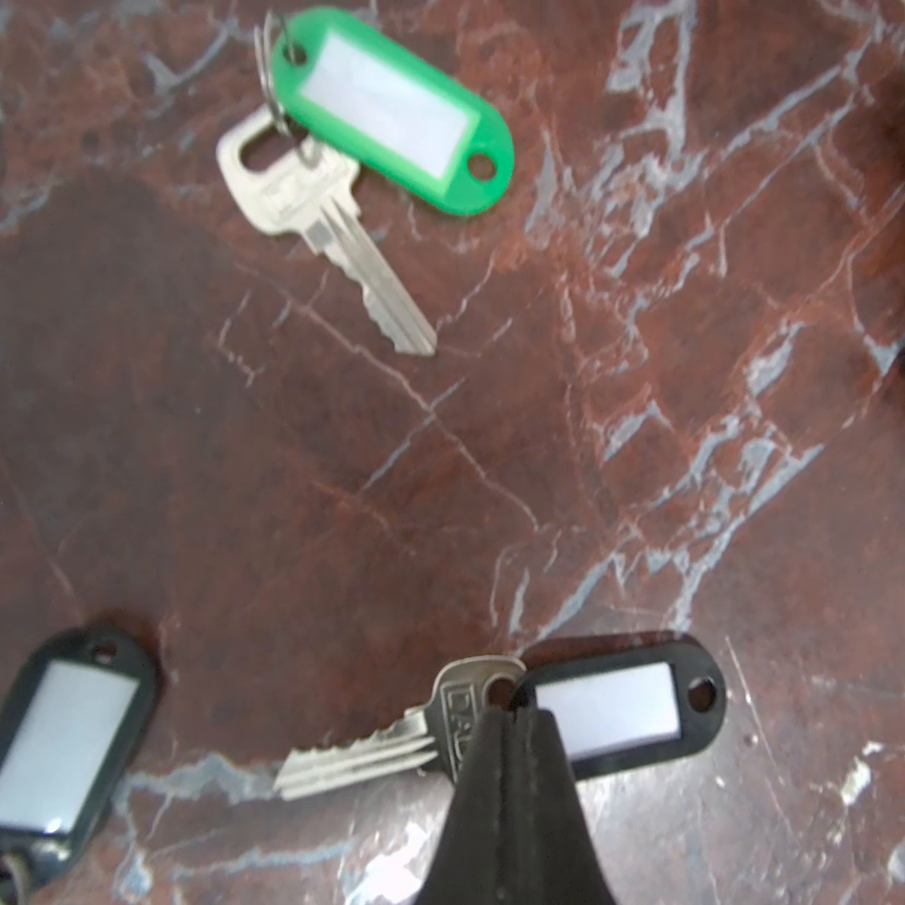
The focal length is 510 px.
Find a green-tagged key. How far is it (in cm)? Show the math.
Pixel: (391, 109)
Endpoints: (361, 161), (424, 62)
Size in the image = √((424 - 361)² + (161 - 62)²) = 117 px
Real size ≈ 2.2 cm
Distance from the camera = focal length · real size / size in the image = 510 · 2.2 / 117 = 9.6 cm
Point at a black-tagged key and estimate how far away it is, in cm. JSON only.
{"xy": [624, 710], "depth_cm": 10.8}
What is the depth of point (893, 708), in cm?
11.8
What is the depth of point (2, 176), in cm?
9.4
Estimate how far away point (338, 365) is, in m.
0.102
